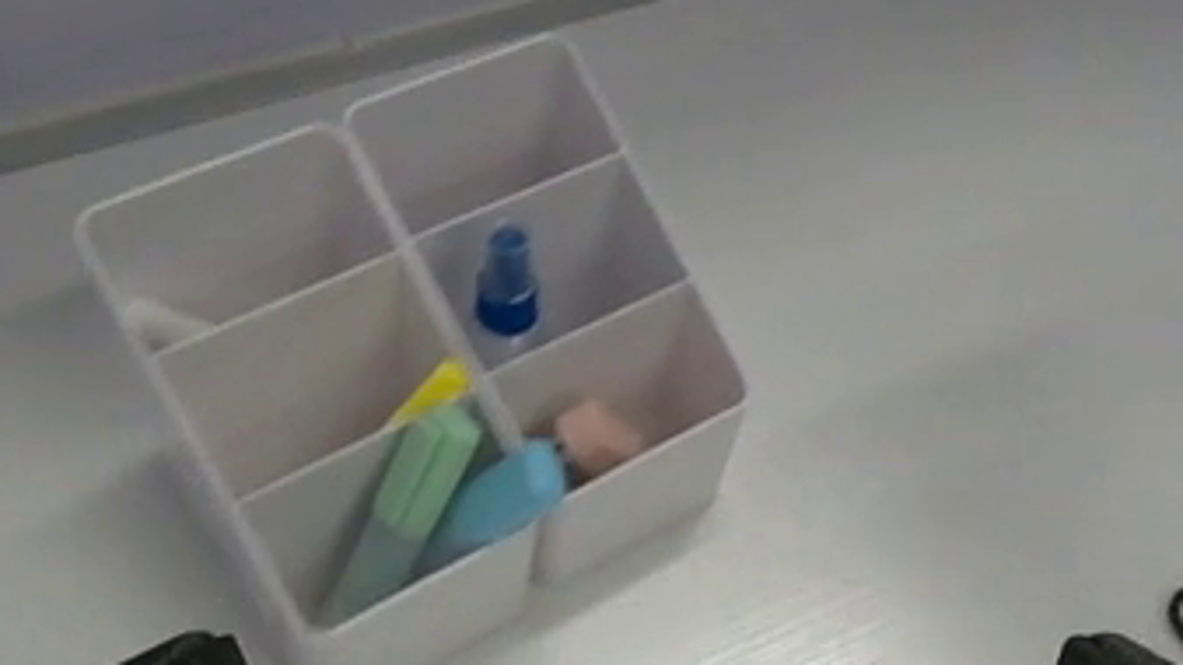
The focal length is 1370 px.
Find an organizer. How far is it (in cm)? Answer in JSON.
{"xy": [313, 348], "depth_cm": 49.0}
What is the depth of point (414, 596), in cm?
46.5
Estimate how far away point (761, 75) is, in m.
0.73
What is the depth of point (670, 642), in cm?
54.5
